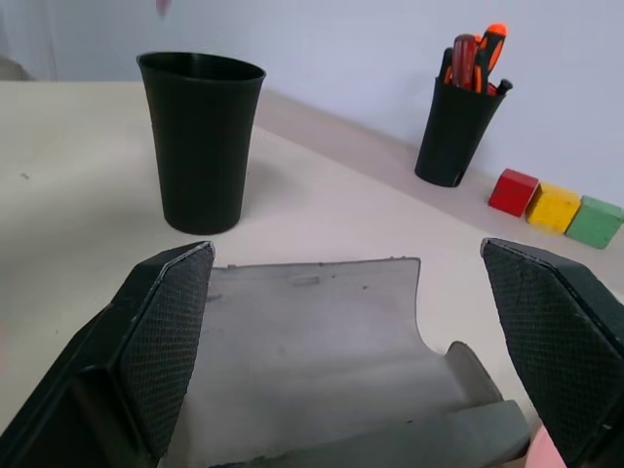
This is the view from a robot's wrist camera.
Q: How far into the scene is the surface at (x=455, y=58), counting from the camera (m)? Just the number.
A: 0.426
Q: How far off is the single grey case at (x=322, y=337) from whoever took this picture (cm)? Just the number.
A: 21.8
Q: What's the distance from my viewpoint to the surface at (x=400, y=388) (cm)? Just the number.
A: 19.7
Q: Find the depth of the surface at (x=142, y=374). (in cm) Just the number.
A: 6.2
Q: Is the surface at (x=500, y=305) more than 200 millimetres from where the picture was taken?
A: Nope
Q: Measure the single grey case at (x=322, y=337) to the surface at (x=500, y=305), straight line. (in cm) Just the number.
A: 13.8
